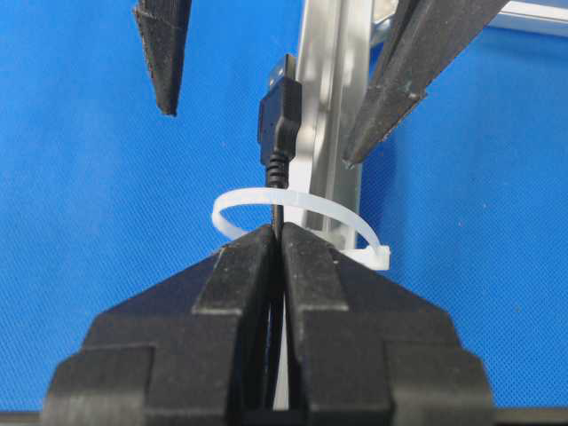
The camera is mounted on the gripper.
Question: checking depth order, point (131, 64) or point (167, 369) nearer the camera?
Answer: point (167, 369)

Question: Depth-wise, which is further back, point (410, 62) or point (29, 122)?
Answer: point (29, 122)

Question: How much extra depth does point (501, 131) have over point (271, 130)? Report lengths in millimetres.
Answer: about 89 mm

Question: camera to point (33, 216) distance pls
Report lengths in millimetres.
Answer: about 234 mm

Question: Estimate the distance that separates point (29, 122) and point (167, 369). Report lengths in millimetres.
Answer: about 216 mm

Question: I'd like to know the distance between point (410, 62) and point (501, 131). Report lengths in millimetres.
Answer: about 165 mm

